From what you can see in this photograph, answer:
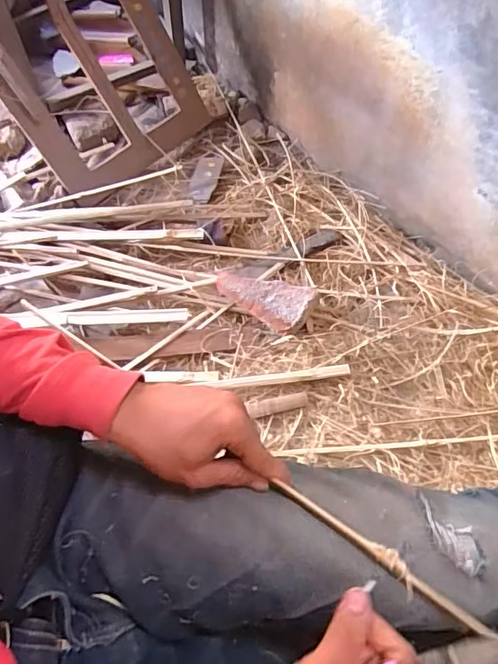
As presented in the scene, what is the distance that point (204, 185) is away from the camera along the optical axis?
109.6cm

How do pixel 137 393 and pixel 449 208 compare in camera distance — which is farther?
pixel 449 208

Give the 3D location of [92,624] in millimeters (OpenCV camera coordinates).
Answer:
(-126, 236, 421)

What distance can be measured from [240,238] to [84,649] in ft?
2.629

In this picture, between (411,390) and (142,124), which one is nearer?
(411,390)

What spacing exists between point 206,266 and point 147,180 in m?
0.270

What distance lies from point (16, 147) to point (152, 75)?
384 millimetres

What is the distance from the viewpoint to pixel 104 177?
3.727 ft

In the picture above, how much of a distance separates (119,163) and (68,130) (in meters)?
0.161

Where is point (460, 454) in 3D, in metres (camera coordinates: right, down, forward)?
(0.333, 0.191, 0.777)

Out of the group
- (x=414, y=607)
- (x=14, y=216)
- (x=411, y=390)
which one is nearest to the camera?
(x=414, y=607)

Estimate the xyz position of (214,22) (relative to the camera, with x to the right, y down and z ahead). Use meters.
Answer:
(-0.086, -0.782, 1.189)

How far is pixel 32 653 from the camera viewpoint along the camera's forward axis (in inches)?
14.61

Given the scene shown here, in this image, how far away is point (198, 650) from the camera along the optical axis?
0.452 m

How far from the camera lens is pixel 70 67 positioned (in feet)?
4.192

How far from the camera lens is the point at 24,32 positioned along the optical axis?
135.6 cm

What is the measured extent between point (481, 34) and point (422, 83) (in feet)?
0.442

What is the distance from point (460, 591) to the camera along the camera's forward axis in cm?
38.4

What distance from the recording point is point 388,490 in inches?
16.78

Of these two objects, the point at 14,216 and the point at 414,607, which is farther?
the point at 14,216

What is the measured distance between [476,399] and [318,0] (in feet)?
2.485

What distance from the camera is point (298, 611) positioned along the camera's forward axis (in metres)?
0.404

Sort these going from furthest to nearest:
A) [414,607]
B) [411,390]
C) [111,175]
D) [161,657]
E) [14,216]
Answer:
1. [111,175]
2. [14,216]
3. [411,390]
4. [161,657]
5. [414,607]
